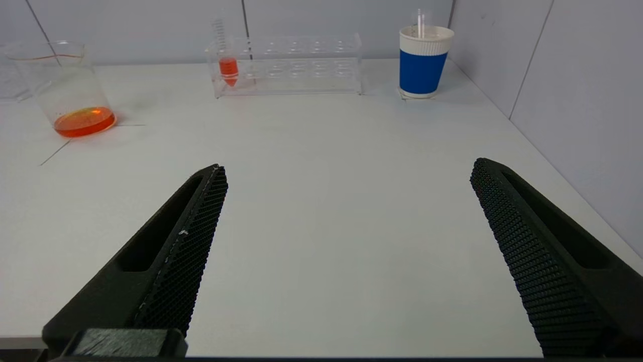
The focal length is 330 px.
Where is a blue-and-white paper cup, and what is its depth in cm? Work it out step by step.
Location: (423, 51)
Endpoints: (400, 61), (444, 62)
Span in the image = √((444 − 400)² + (62 − 61)²) = 44 px
Real span ≈ 6.3 cm
Distance from the camera = focal length × real span / span in the image = 330 × 6.3 / 44 = 47.2 cm
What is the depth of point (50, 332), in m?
0.065
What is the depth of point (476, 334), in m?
0.218
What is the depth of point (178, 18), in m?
0.623
